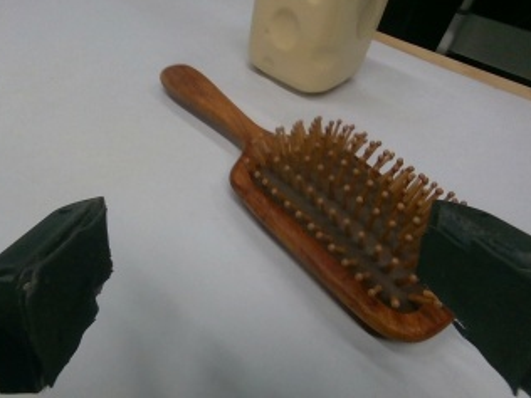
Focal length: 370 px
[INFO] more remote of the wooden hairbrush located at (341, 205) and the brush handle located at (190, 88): The brush handle
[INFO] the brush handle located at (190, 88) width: 2.3 cm
